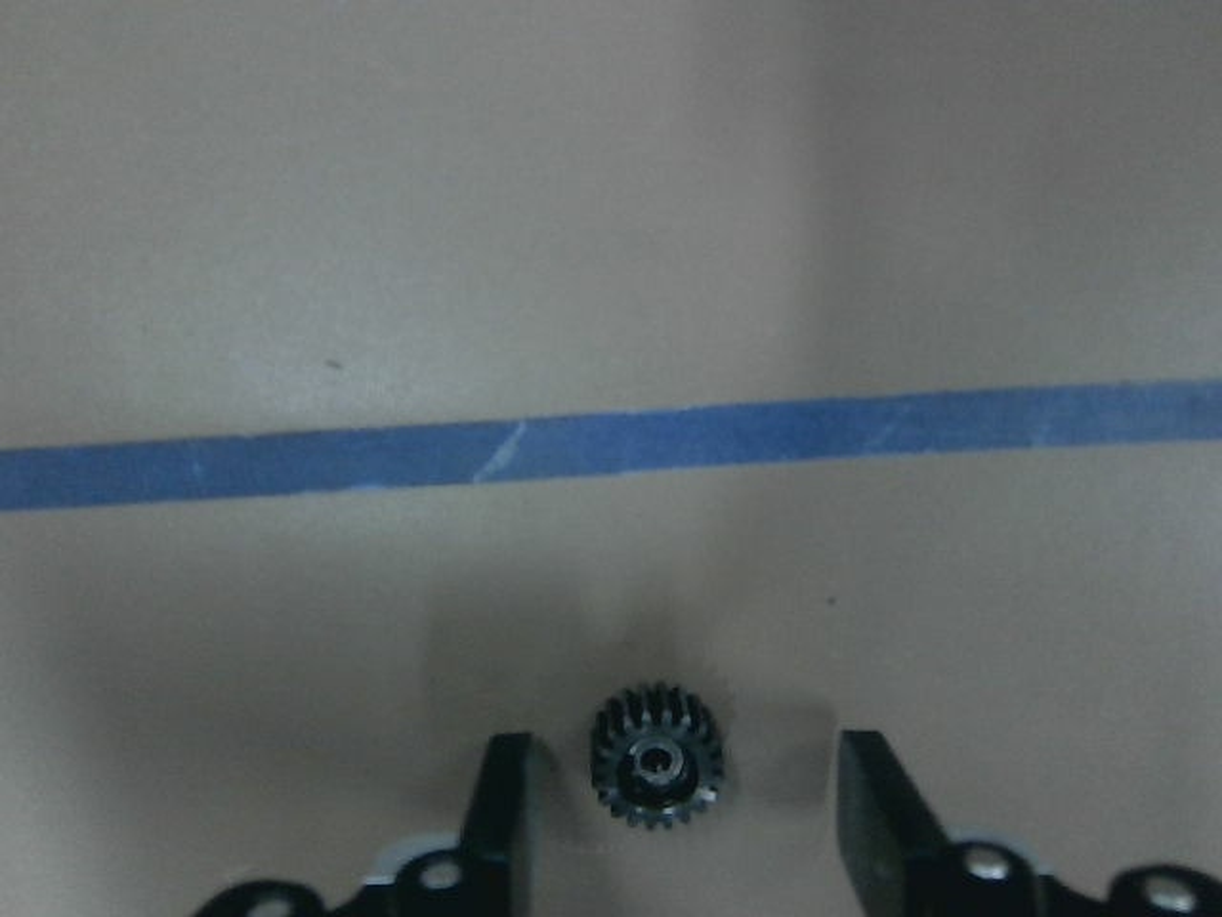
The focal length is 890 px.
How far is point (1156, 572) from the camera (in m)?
0.15
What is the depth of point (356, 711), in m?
0.15
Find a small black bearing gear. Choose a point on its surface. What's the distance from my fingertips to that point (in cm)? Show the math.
Where the fingertips would meet: pixel (684, 779), depth ≈ 16.0 cm
Small black bearing gear: pixel (655, 744), depth ≈ 14.8 cm
Ahead = object depth - fingertip depth = 14.8 - 16.0 = -1.2 cm
Right of the fingertips ≈ -0.6 cm
Down from the fingertips ≈ -1.0 cm
Total distance = √(ahead² + right² + down²) = √((-1.2)² + (-0.6)² + (-1.0)²) = 1.7 cm
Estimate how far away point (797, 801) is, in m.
0.16
